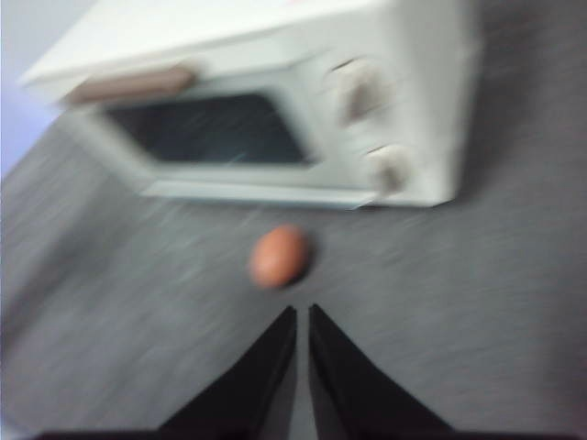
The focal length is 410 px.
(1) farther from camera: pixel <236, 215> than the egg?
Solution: Yes
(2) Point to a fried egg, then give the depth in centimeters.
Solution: I can't spot any fried egg.
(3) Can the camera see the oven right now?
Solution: Yes
